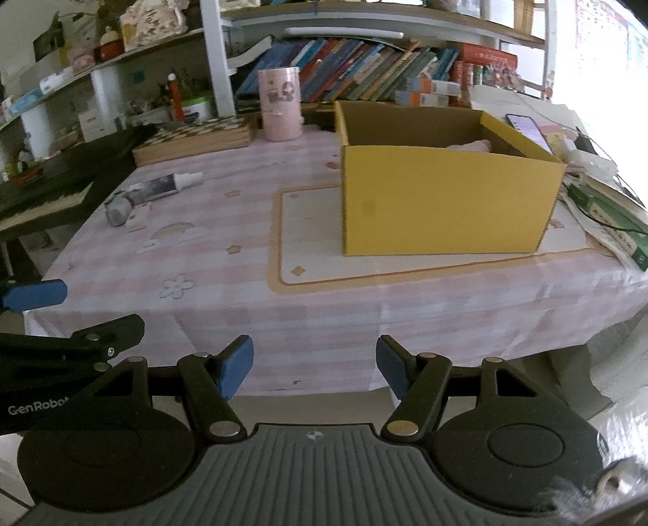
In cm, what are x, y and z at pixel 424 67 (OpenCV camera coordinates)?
(31.4, -56.2, 66.7)

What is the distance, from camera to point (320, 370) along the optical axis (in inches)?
13.19

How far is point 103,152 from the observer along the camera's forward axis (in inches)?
24.86

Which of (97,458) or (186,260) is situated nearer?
(97,458)

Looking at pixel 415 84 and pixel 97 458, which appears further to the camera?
pixel 415 84

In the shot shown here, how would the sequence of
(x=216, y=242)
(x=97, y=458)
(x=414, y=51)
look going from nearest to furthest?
(x=97, y=458) → (x=216, y=242) → (x=414, y=51)

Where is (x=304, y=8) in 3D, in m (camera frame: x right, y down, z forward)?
(-0.019, -0.625, 0.528)

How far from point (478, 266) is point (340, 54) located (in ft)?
2.25

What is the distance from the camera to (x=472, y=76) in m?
0.67

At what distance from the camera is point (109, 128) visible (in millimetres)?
734

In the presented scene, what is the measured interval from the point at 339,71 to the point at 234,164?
43.5 centimetres

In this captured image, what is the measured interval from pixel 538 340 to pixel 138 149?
2.826 feet

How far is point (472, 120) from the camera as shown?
0.38 m

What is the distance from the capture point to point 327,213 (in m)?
0.37

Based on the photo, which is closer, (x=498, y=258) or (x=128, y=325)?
(x=128, y=325)

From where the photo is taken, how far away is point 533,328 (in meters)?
0.32

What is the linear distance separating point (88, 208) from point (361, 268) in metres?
0.56

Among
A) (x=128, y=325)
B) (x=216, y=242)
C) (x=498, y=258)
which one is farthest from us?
(x=216, y=242)

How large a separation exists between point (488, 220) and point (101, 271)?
45.6cm

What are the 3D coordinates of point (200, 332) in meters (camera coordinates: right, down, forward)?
(-0.113, 0.065, 0.289)

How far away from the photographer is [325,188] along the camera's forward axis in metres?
0.43

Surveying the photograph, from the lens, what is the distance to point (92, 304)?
0.28 metres

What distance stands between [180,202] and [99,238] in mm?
146
